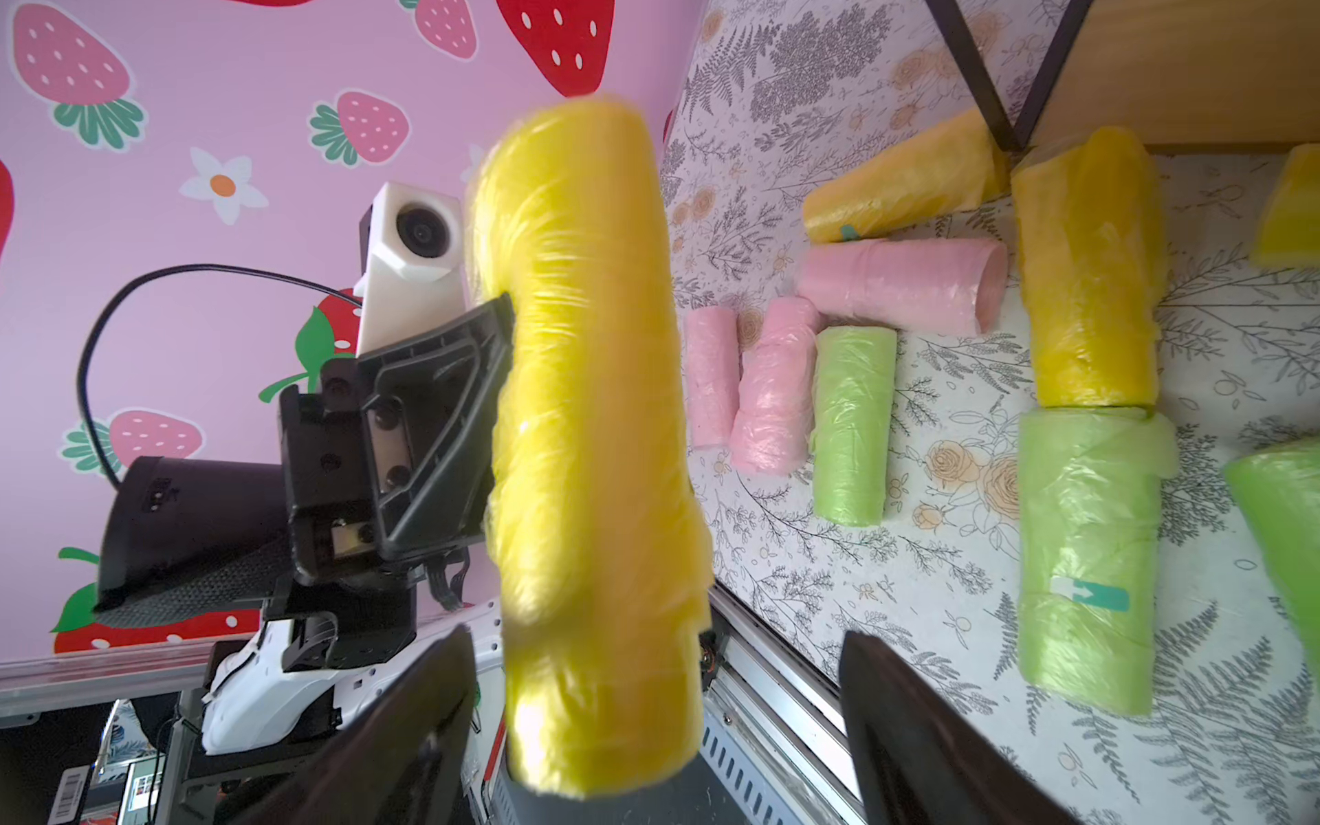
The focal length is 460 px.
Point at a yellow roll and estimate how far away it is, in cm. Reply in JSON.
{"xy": [598, 537], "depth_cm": 9.5}
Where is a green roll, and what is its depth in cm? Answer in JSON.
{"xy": [1097, 459], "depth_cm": 23.5}
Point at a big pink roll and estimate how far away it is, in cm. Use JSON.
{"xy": [932, 284], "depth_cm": 30.6}
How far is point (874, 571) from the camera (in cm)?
34.8
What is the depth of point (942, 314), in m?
0.306
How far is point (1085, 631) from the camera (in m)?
0.228
